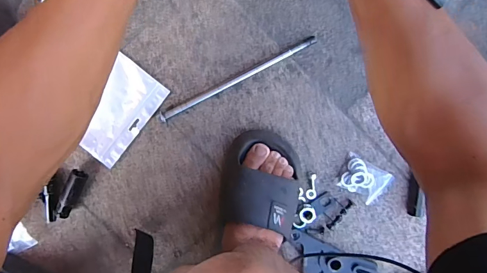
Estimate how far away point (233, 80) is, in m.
0.559
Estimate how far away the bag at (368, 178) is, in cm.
57.0
